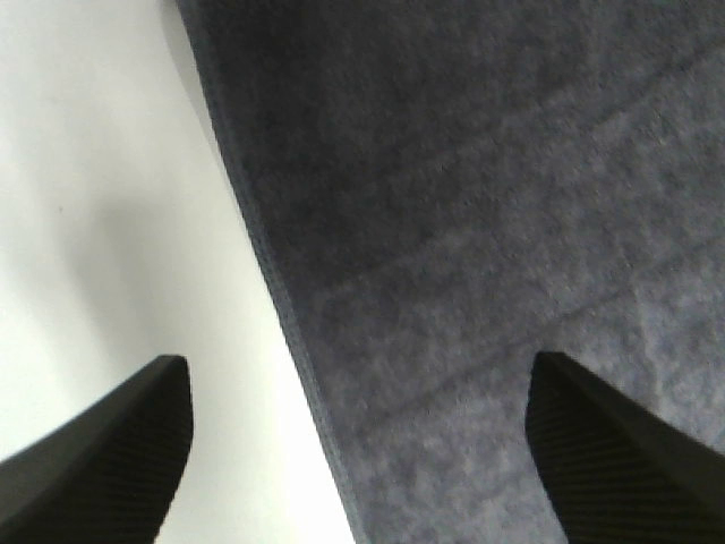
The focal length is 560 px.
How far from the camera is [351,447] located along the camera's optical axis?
8.17 inches

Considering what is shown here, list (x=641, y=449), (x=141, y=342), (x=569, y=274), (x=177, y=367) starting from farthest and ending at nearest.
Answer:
(x=569, y=274) > (x=141, y=342) > (x=177, y=367) > (x=641, y=449)

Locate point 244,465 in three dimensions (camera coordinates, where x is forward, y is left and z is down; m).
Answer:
(0.197, 0.041, 0.076)

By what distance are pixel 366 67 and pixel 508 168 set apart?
0.063 m

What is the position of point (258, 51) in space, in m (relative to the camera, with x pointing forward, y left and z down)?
(0.172, 0.031, -0.060)

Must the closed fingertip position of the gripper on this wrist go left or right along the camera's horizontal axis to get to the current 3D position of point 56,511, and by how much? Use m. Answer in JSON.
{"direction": "left", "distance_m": 0.037}

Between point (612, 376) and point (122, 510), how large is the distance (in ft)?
0.675

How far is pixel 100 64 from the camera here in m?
0.162

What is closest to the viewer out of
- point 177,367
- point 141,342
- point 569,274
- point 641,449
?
point 641,449

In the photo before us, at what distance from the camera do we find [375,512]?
8.49 inches

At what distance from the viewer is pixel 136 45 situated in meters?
0.164

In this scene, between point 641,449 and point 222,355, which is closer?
point 641,449

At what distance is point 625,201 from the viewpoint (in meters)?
0.221

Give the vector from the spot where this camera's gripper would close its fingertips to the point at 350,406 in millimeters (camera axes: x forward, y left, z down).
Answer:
(83, 3, 26)

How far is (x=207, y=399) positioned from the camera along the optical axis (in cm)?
18.9

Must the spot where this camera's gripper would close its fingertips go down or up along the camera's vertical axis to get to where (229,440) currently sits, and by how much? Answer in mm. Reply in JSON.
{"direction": "down", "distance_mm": 35}

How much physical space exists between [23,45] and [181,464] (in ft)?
0.401

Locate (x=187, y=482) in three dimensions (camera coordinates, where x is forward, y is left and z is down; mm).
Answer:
(193, 59, 80)

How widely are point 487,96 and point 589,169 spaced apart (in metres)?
0.052

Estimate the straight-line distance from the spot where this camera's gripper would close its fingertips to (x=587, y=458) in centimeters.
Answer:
4.6

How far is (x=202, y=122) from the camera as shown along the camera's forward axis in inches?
6.79

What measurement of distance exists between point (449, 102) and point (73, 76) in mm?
117

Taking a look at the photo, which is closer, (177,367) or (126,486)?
(126,486)

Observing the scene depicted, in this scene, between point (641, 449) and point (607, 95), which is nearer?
point (641, 449)

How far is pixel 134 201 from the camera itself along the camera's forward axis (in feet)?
0.562

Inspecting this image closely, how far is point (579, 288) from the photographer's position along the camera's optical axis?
0.731ft

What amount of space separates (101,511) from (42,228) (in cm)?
11.1
